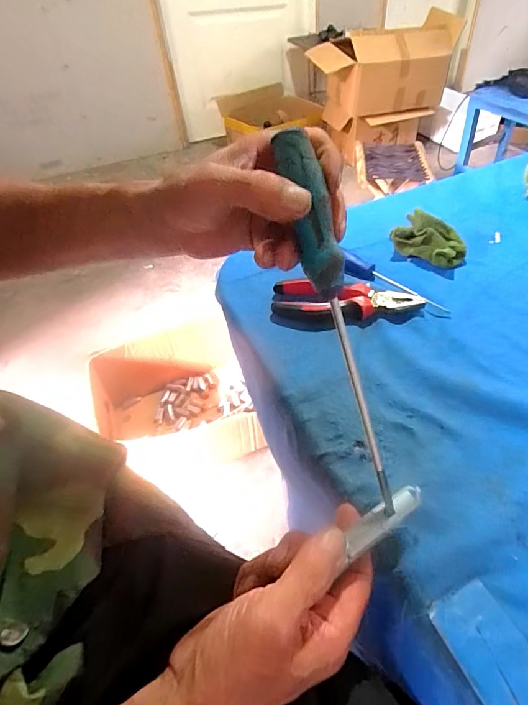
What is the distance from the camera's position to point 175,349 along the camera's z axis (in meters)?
1.168

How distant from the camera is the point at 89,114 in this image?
1.878m

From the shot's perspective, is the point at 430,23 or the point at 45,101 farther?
the point at 45,101

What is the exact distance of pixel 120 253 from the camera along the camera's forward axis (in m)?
0.355

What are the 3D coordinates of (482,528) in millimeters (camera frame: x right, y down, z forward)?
(158, 122, 297)

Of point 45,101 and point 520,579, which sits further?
point 45,101

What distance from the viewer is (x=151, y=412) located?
3.777ft

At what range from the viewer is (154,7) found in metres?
1.821

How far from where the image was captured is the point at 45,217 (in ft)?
1.138

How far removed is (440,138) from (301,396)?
2.157 metres

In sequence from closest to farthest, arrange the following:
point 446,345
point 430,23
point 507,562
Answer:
point 507,562 < point 446,345 < point 430,23

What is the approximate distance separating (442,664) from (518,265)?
41.7 centimetres

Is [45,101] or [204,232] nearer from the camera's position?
[204,232]

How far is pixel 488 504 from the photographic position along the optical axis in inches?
12.04

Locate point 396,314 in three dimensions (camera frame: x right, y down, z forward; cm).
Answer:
(14.5, -4.3, 43.7)

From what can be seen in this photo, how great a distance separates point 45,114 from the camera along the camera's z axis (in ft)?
6.144

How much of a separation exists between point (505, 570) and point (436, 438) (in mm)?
100

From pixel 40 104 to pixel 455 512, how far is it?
2.194 metres

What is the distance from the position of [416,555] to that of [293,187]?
0.254m

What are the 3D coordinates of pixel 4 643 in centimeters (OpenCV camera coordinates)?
(-15.6, 17.8, 32.5)

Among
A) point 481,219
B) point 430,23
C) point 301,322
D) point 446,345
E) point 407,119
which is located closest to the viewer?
point 446,345

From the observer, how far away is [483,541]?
0.291 m

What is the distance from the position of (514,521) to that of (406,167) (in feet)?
4.631
